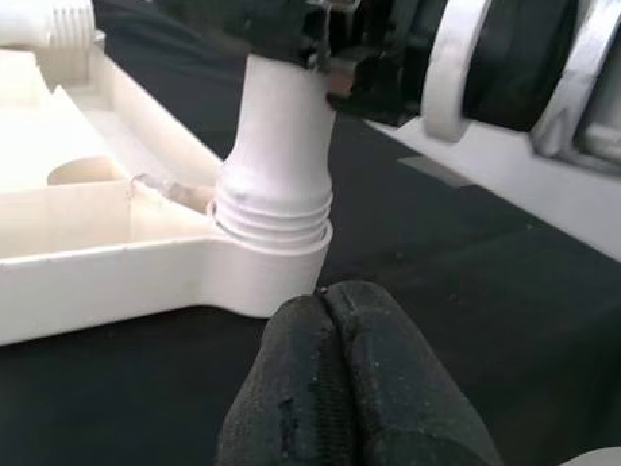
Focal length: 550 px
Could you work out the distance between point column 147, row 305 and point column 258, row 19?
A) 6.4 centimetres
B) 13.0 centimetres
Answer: B)
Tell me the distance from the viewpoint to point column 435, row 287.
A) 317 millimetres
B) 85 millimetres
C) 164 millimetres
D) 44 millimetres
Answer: A)
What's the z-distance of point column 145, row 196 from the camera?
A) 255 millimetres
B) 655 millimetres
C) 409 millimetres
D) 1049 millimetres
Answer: A)
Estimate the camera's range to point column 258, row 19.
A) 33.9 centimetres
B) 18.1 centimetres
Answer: B)
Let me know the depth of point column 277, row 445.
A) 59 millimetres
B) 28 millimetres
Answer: A)
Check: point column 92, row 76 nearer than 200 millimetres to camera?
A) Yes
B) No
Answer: B)
